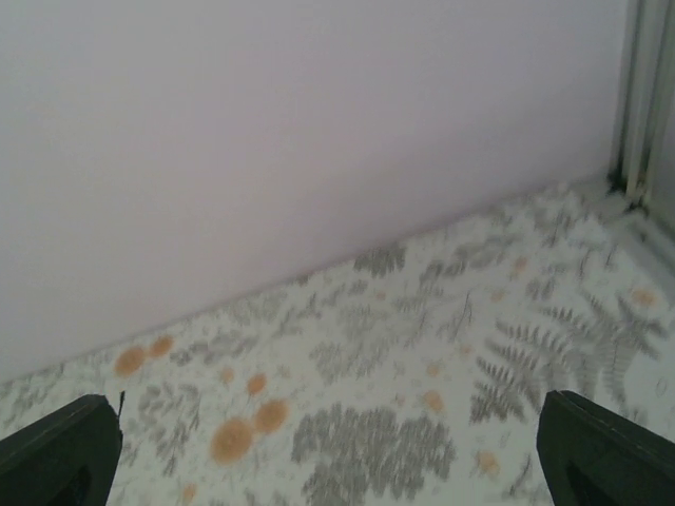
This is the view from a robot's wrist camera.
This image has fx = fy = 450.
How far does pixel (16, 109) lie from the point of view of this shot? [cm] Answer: 32.8
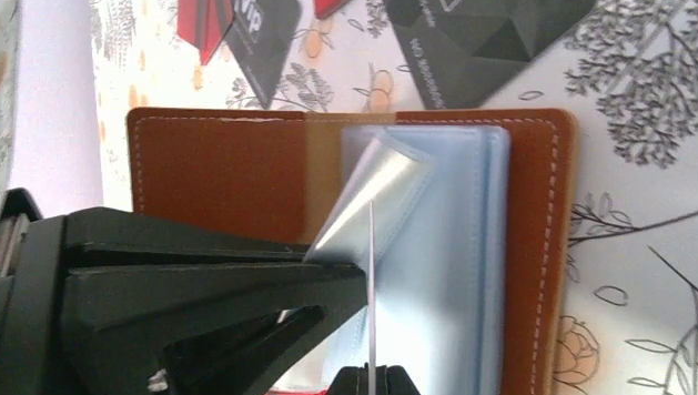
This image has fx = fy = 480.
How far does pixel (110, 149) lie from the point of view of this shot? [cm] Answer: 56.9
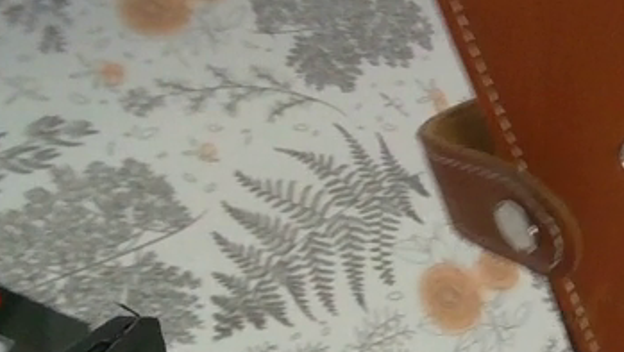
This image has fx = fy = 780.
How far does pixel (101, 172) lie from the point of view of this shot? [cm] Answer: 40.6
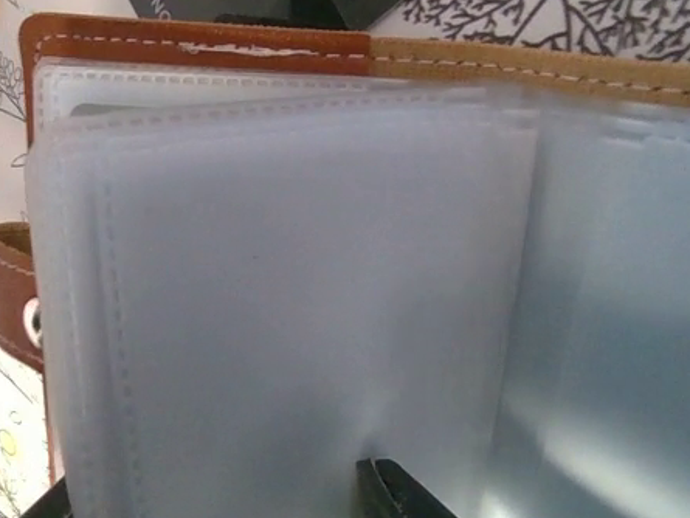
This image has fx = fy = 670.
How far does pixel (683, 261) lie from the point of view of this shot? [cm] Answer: 8.5
